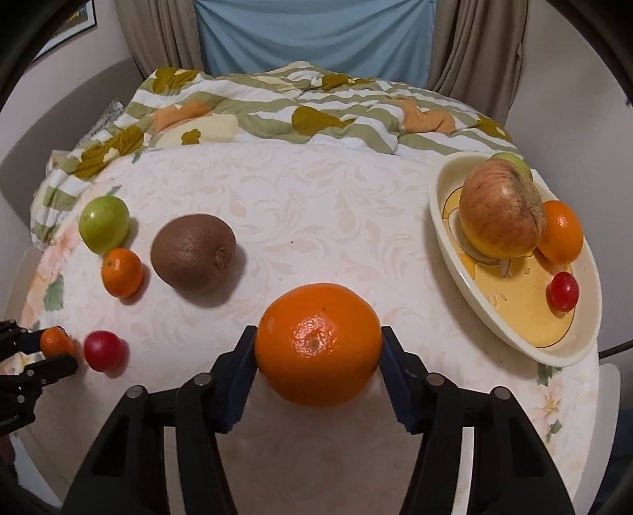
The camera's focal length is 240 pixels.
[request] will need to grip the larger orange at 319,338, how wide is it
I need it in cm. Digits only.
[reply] 5.5
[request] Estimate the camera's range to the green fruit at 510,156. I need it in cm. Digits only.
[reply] 14.7
